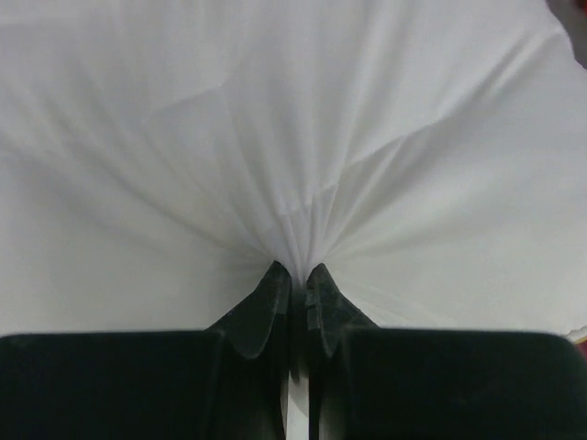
depth of pixel x=163, y=213
Report lengths in inches. 8.7 inches
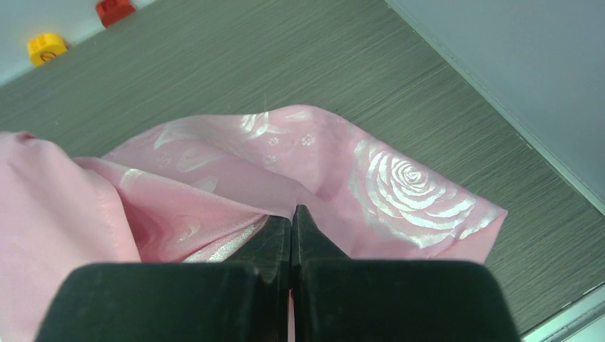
depth of pixel x=171, y=101
Report lengths in inches. 18.3 inches
